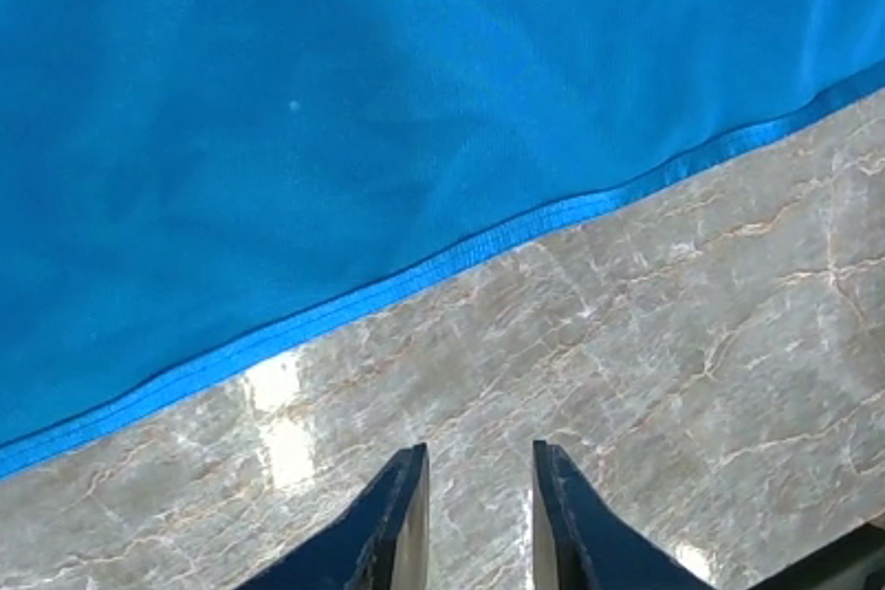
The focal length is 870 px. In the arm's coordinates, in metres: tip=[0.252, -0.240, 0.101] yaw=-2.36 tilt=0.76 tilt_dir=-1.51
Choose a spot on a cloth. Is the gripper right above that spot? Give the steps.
Cloth: at (139, 104)
Where the gripper would land: (293, 334)
Gap right in the picture ≈ -0.031 m
Gap up in the picture ≈ 0.059 m
Picture right, in the arm's axes = (cos(yaw), sin(yaw)) = (cos(-2.36), sin(-2.36)) = (-0.710, -0.704)
Picture up, in the arm's axes = (-sin(yaw), cos(yaw)) = (0.704, -0.710)
Move = gap right × picture right + gap up × picture up = -0.031 × (-0.710, -0.704) + 0.059 × (0.704, -0.710) = (0.064, -0.020) m
Goal = tip + move = (0.252, -0.240) + (0.064, -0.020) = (0.316, -0.260) m
Distance to move = √(0.064² + (-0.020)²) = 0.067 m
Lined up (within 0.02 m)? 0.067 ≥ 0.02, so no
